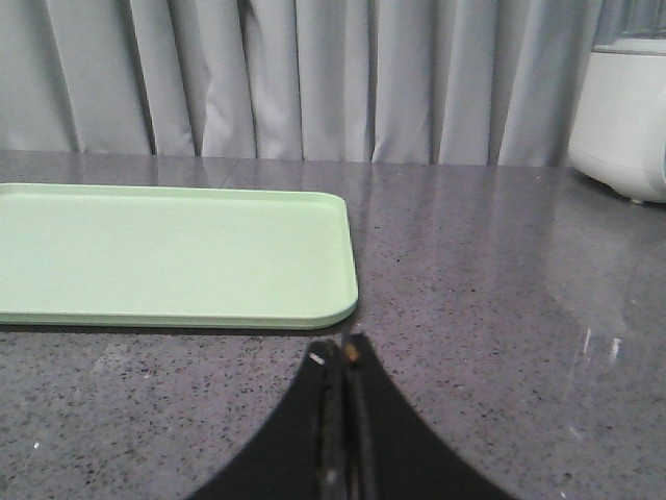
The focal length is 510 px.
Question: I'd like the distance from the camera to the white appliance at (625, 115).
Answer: 55.7 cm

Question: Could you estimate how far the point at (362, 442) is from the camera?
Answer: 7.4 cm

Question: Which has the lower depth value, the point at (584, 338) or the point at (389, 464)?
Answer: The point at (389, 464)

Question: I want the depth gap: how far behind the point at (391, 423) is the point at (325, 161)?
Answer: 65.5 cm

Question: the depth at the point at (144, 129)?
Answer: 73.5 cm

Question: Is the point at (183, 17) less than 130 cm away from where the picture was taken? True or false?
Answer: True

